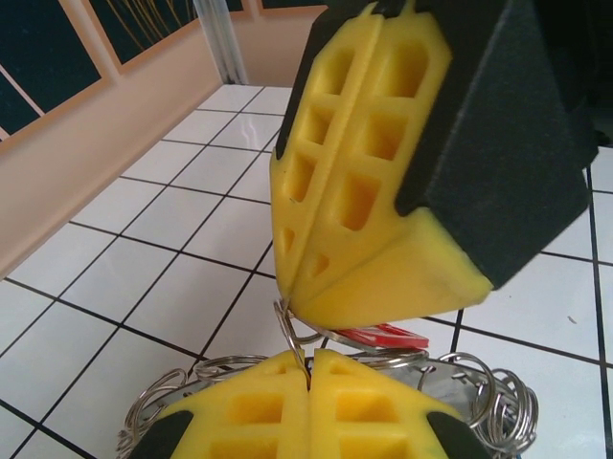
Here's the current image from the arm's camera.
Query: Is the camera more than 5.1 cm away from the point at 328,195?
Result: Yes.
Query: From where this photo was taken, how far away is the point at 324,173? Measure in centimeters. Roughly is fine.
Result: Roughly 8 cm.
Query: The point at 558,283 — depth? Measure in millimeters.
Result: Roughly 323 mm.
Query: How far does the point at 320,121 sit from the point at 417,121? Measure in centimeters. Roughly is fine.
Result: Roughly 3 cm.
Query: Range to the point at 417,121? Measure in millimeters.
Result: Roughly 62 mm.
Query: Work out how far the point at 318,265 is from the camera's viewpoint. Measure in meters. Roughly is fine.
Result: Roughly 0.08 m.
